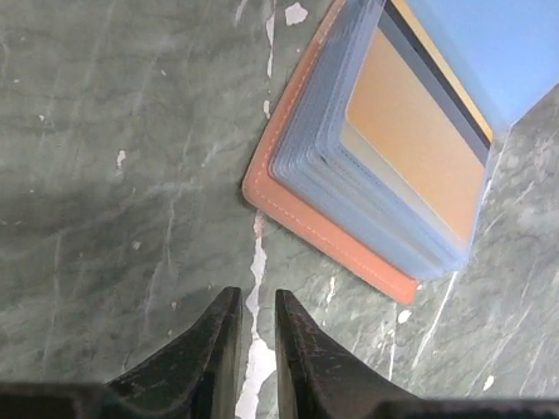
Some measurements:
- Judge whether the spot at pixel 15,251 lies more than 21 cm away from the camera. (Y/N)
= N
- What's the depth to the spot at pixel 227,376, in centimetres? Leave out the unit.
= 10.2
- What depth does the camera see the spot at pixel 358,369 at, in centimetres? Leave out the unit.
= 8.5
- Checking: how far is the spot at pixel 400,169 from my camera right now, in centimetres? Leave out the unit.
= 16.6
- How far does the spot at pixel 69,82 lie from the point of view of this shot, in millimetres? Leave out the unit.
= 126
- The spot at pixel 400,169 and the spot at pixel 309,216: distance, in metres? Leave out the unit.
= 0.034
